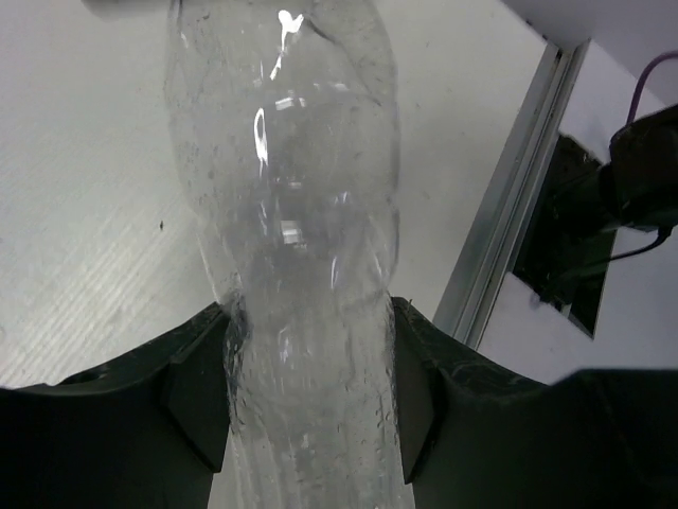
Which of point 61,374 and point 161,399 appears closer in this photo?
point 161,399

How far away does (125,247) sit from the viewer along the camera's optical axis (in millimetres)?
281

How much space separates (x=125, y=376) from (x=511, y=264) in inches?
15.33

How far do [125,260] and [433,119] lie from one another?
1.028 ft

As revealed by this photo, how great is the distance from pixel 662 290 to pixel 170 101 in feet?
1.854

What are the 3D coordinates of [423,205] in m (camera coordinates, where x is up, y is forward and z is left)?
(0.049, 0.385, -0.085)

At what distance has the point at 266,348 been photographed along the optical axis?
202mm

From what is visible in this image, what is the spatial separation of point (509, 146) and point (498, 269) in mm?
149

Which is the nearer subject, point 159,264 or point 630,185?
point 159,264

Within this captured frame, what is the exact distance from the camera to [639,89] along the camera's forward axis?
56.0 cm

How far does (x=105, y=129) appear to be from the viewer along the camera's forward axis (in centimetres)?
29.6

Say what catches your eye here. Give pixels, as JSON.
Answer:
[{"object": "clear bottle", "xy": [297, 212]}]

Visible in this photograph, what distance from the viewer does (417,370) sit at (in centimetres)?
9.3

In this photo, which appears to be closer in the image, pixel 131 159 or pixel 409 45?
pixel 131 159

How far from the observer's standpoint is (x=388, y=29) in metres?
0.428

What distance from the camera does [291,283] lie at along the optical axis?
0.653ft

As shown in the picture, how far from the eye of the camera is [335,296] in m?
0.205

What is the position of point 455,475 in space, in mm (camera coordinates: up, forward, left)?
(-36, 69, -21)
